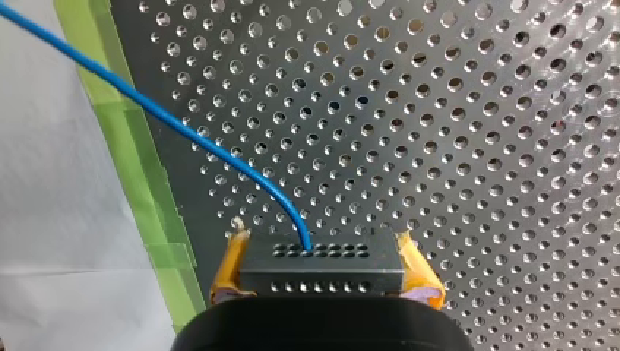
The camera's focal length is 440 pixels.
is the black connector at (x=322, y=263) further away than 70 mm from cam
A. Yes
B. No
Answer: A. Yes
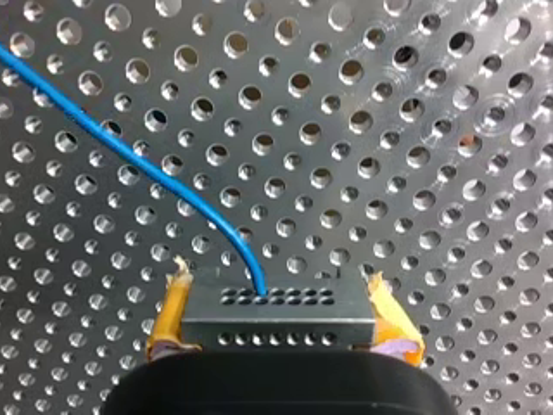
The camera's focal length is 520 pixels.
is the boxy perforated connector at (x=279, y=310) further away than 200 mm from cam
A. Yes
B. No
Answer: B. No
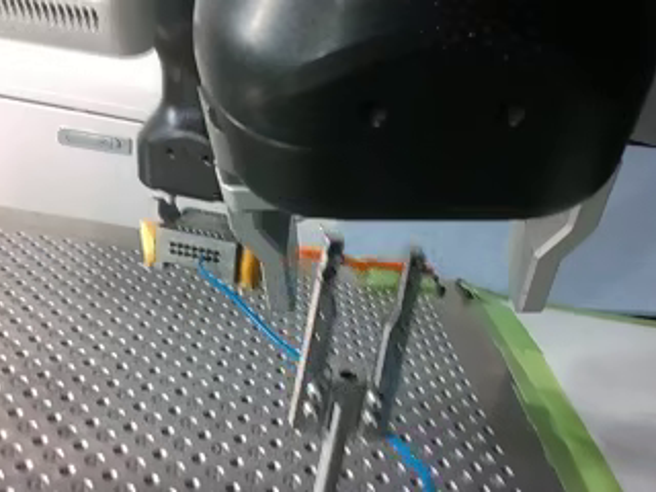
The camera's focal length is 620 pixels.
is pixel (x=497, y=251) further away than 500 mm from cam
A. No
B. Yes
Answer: B. Yes
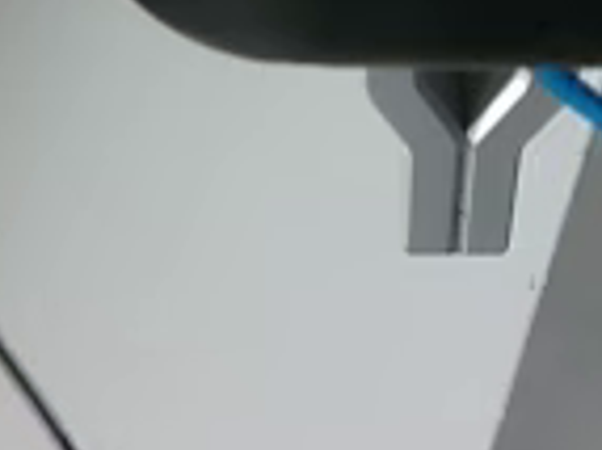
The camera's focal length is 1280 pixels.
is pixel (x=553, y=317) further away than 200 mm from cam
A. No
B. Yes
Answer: B. Yes
